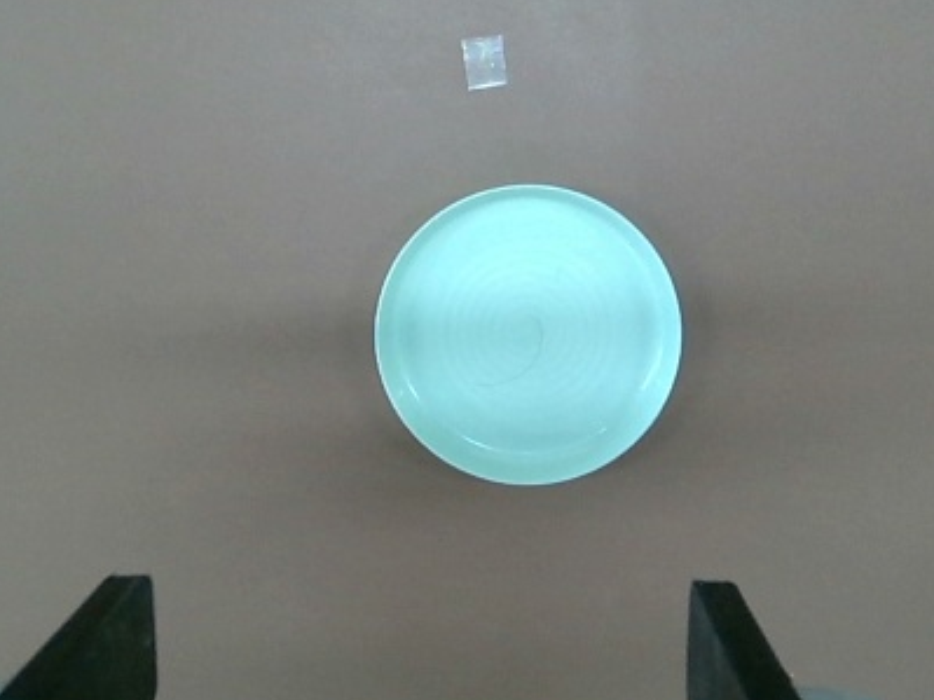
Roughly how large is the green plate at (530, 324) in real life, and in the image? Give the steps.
Real size ≈ 18.5 cm
Edge pixels: (375, 334), (680, 334)
Size in pixels = 680 - 375 = 305 px
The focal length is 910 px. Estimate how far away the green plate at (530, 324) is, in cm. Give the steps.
Distance from the camera = focal length × real size / size in pixels = 910 × 18.5 / 305 = 55.2 cm
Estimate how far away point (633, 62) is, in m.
0.540
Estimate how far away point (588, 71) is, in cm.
54.2
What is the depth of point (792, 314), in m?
0.557
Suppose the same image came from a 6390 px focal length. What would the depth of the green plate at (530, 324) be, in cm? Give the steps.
Distance from the camera = focal length × real size / size in pixels = 6390 × 18.5 / 305 = 387.6 cm
